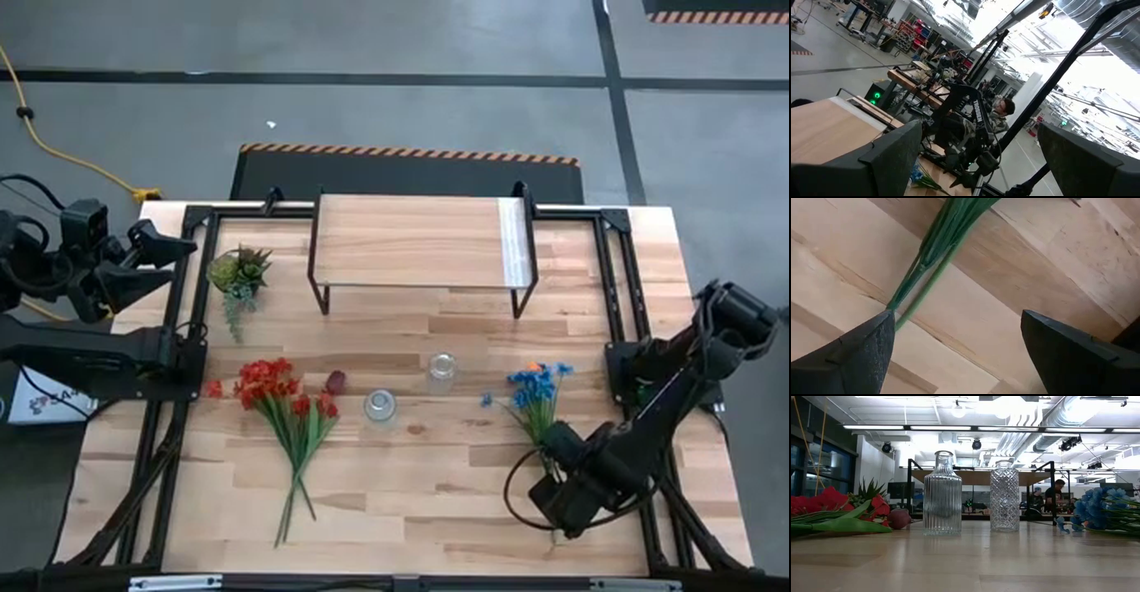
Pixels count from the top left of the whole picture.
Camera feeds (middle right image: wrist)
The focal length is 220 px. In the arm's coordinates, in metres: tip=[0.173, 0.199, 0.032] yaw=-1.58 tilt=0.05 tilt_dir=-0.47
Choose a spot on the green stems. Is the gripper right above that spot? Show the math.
Green stems: at (953, 233)
Spot straight below the gripper: (954, 281)
Offset right in the image ~ -0.002 m
Offset up in the image ~ 0.036 m
Image right, in the arm's axes = (cos(yaw), sin(yaw)) = (cos(-1.58), sin(-1.58)) = (-0.009, -1.000)
Image up, in the arm's axes = (-sin(yaw), cos(yaw)) = (1.000, -0.009)
Move = offset right * image right + offset up * image up = -0.002 * (-0.009, -1.000) + 0.036 * (1.000, -0.009) = (0.036, 0.002) m
New position = tip + move = (0.173, 0.199) + (0.036, 0.002) = (0.209, 0.201) m
Distance to move = sqrt(0.036**2 + 0.002**2) = 0.036 m
Lined up (within 0.02 m)? 0.036 >= 0.02, so no
